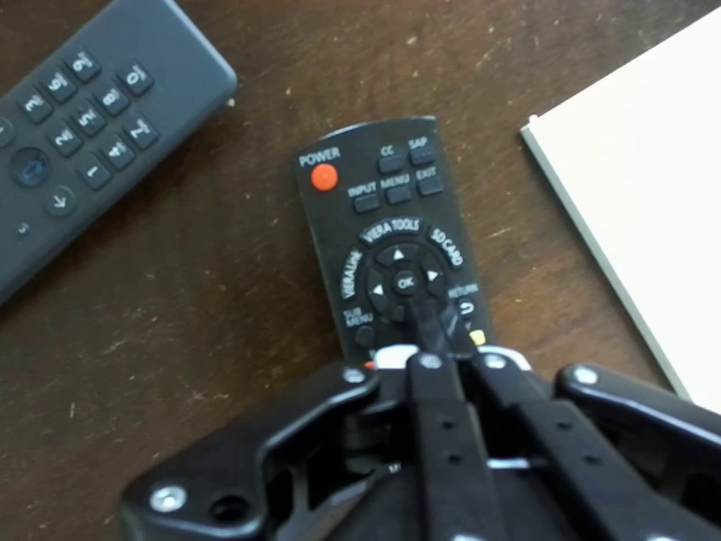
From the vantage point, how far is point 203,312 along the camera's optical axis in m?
0.19

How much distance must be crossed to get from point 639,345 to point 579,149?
76 millimetres

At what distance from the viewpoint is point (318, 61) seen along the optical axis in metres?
0.20

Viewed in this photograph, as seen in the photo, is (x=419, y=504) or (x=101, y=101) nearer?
(x=419, y=504)

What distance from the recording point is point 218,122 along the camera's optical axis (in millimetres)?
191

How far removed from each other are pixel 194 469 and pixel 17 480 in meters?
0.13

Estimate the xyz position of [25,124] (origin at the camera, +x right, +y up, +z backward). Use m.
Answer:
(-0.100, 0.044, -0.160)

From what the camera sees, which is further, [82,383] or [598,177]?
[598,177]

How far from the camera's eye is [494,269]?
204mm

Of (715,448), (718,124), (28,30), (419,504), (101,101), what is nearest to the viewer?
(419,504)

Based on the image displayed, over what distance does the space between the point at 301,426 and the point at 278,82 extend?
5.29 inches

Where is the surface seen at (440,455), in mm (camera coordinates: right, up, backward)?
(13, -30, -89)

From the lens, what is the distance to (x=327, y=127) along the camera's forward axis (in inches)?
7.72

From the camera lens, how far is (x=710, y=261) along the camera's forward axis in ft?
0.70

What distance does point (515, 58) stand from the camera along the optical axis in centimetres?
20.7

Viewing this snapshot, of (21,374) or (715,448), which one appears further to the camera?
(21,374)

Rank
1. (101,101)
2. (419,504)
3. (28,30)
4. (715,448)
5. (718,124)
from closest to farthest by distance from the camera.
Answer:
(419,504) < (715,448) < (101,101) < (28,30) < (718,124)

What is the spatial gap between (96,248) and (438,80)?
13.5cm

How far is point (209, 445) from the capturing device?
0.10 m

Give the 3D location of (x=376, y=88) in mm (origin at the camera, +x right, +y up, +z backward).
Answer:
(6, 66, -199)

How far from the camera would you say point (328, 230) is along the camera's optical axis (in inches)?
6.77

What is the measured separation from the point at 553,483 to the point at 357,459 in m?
0.05

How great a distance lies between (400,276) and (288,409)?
2.93 inches
